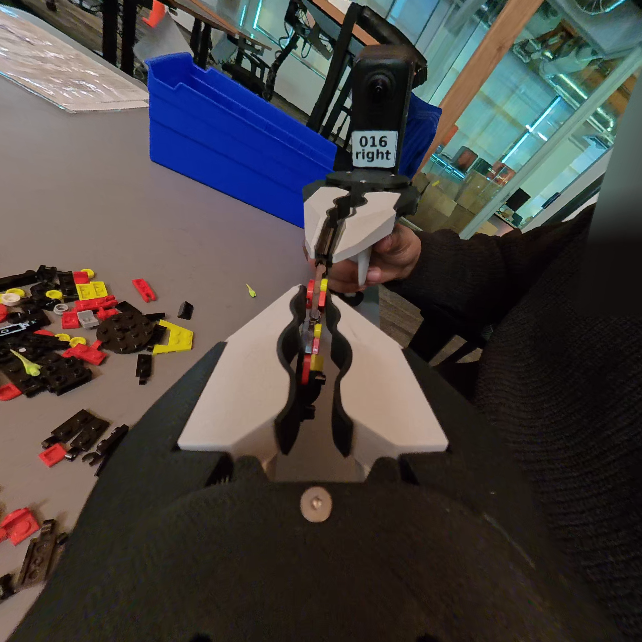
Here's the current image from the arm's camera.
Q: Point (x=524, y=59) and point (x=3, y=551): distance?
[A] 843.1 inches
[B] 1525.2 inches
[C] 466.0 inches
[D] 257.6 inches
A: [D] 257.6 inches
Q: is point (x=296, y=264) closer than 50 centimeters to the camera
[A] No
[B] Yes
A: [B] Yes
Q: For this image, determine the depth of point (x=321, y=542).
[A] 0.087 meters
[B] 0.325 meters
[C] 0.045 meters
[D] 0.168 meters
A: [C] 0.045 meters
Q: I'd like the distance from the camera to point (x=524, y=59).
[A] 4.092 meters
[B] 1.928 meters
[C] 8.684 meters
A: [A] 4.092 meters
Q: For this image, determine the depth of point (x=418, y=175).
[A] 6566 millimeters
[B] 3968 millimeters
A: [B] 3968 millimeters
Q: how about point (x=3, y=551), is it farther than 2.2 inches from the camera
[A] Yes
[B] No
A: [A] Yes
